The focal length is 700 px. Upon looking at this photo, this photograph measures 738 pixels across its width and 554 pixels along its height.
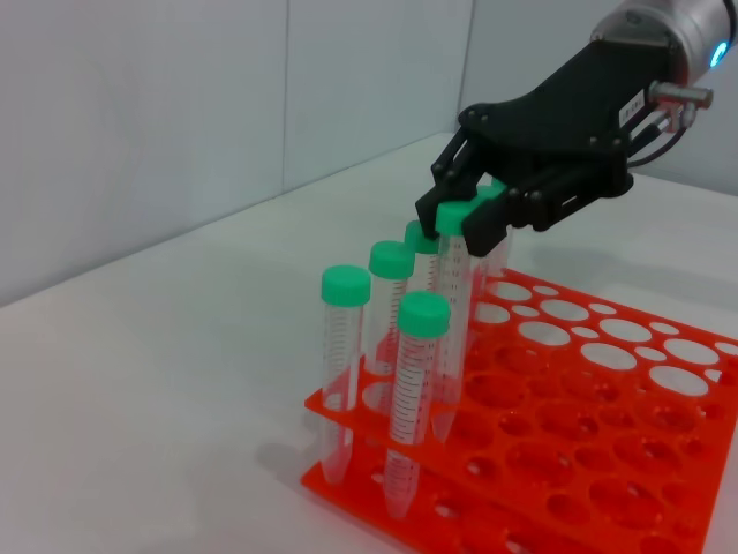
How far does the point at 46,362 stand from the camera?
422 mm

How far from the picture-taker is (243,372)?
431mm

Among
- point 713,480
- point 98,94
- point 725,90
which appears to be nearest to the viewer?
point 713,480

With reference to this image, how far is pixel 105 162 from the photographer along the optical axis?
52.4 cm

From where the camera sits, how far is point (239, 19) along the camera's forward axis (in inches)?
23.26

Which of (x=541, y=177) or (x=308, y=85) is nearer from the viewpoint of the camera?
(x=541, y=177)

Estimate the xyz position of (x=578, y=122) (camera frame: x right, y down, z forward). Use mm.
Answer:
(103, -75, 336)

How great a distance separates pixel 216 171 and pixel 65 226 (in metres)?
0.154

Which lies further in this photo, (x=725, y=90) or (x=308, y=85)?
(x=725, y=90)

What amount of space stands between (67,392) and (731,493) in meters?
0.366

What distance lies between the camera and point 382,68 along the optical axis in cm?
80.2

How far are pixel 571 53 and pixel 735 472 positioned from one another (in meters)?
0.657

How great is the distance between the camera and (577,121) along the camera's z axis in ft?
1.105

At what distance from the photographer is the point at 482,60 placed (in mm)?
974

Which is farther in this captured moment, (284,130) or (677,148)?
(677,148)

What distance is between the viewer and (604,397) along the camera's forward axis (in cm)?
36.0

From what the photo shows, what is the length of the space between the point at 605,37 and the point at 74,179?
36.4 cm

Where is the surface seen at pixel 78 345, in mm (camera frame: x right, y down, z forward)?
(-175, 41, 440)

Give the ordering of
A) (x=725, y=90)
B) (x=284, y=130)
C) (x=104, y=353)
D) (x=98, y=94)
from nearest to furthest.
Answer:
(x=104, y=353)
(x=98, y=94)
(x=284, y=130)
(x=725, y=90)

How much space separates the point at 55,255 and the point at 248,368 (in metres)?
0.186

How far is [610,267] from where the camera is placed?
62.7 cm

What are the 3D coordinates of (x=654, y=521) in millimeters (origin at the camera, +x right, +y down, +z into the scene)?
(117, 96, 282)

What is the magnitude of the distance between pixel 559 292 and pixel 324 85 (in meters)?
0.378
